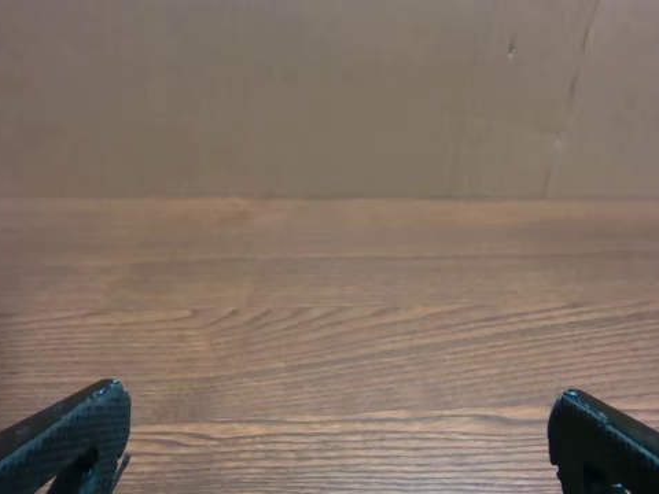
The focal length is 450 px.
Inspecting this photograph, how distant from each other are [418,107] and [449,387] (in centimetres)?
38.4

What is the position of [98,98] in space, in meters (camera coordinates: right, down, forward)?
(-0.281, -0.181, 0.549)

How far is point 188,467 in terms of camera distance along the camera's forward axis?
26.6 cm

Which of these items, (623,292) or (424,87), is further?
(424,87)

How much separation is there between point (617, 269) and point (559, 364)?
200 mm

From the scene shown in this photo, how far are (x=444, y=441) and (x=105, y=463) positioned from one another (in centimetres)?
24.5

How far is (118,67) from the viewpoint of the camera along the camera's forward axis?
53.5 cm

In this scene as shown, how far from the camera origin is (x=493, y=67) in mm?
565

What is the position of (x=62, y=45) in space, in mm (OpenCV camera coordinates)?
(-308, -232, 520)

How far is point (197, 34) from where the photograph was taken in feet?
1.720

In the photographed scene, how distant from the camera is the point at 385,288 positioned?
17.13 inches

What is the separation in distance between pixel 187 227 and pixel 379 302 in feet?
0.850

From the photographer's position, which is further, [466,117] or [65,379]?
[466,117]

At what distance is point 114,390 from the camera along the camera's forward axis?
9.2cm

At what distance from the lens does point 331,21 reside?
527 mm

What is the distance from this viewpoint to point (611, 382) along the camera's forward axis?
0.334m

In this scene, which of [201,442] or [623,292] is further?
[623,292]
